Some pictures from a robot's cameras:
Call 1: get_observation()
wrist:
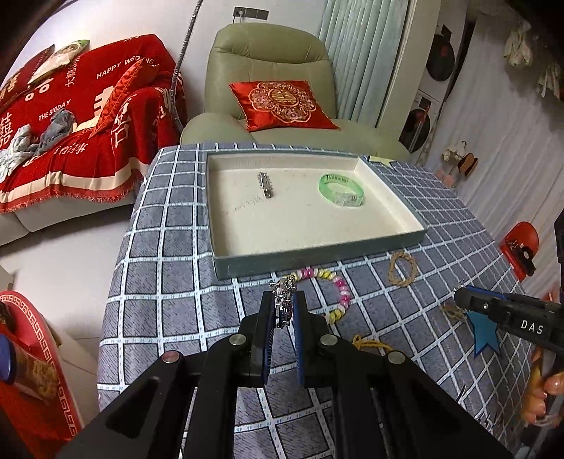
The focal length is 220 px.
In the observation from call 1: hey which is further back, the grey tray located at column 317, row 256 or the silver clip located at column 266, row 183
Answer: Probably the silver clip.
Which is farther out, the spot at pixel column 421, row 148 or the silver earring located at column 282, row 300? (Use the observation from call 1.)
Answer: I'd go with the spot at pixel column 421, row 148.
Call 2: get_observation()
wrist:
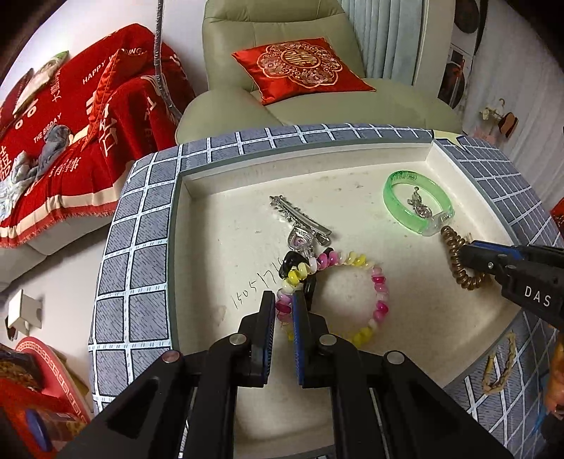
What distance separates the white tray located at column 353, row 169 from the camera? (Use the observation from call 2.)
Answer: Approximately 21.1cm.
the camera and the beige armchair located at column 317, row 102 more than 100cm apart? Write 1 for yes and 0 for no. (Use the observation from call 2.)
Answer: 0
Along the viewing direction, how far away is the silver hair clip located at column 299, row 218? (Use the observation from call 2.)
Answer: About 16.8cm.
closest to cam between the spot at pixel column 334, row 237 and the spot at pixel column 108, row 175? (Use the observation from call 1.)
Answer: The spot at pixel column 334, row 237, by the look of it.
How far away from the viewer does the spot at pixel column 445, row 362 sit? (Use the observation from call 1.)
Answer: Its depth is about 16.8cm.
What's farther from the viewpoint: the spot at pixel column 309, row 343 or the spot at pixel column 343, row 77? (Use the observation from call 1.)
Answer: Farther: the spot at pixel column 343, row 77
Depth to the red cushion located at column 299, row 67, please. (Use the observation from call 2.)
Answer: I'd say 56.7cm.
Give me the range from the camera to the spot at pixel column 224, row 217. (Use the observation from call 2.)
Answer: Roughly 17.9cm from the viewpoint.
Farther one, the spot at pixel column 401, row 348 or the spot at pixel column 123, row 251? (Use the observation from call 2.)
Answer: The spot at pixel column 123, row 251 is farther.
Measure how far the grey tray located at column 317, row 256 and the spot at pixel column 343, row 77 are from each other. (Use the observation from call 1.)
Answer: Around 142.0cm, point to point.
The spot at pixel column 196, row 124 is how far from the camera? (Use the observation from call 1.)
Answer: Looks like 63.2cm.
